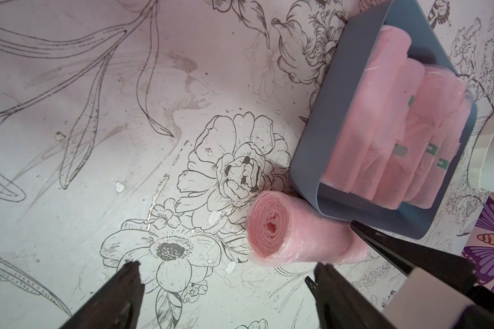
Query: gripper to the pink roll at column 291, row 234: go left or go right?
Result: right
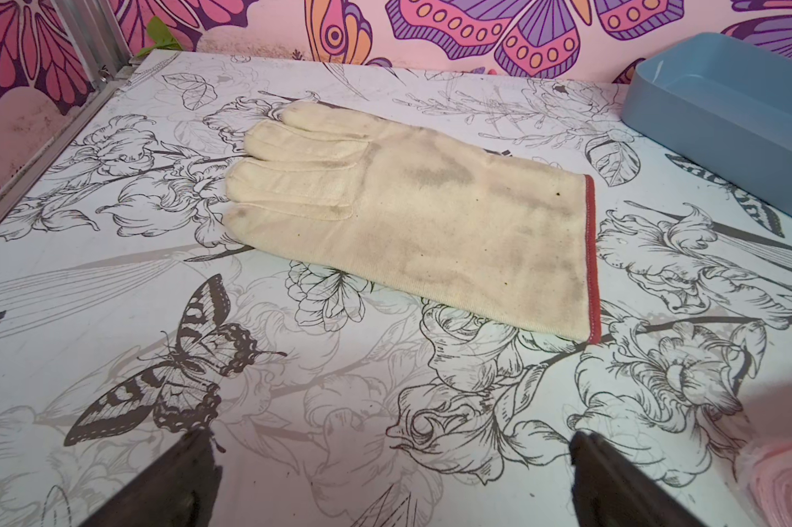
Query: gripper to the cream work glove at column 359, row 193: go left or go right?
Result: left
